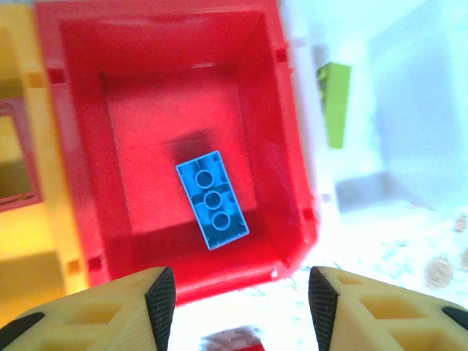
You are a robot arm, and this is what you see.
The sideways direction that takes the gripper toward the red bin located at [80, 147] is left.
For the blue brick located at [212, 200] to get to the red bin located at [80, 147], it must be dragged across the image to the left.
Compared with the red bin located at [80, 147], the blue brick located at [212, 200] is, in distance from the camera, farther.
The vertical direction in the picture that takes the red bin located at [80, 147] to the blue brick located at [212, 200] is down.
